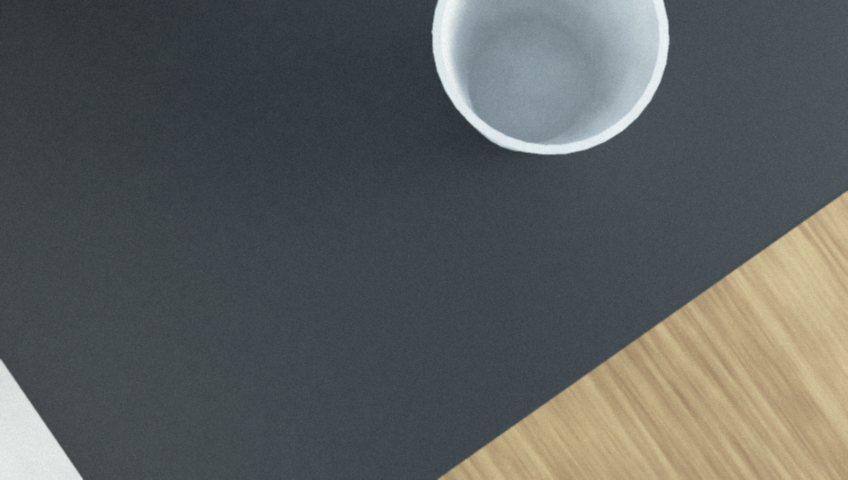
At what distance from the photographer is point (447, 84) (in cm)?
48.2

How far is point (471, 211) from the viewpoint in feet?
1.922

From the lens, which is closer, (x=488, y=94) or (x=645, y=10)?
(x=645, y=10)

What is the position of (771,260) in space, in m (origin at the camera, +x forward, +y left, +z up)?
(1.262, -0.310, -0.018)

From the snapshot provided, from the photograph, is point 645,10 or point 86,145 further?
point 86,145

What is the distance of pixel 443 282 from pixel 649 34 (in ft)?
0.477

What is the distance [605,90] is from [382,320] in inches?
5.15

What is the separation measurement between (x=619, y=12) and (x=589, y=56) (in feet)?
0.189

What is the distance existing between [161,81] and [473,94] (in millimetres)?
130

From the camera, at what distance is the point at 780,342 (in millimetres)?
1259

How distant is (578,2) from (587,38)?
2.5cm

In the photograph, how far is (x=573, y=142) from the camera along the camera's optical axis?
48.3 cm

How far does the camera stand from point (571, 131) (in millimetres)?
564

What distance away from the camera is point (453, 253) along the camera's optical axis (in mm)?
585

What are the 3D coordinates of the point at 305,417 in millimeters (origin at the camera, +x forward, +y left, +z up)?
(582, 49, -73)

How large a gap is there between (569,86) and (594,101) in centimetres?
2.0

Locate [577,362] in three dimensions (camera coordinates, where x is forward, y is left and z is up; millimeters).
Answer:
(583, -63, -50)

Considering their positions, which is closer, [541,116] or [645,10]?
[645,10]

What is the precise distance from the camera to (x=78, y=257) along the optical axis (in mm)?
585

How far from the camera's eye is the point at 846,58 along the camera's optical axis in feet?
1.930

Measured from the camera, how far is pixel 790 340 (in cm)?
125.9
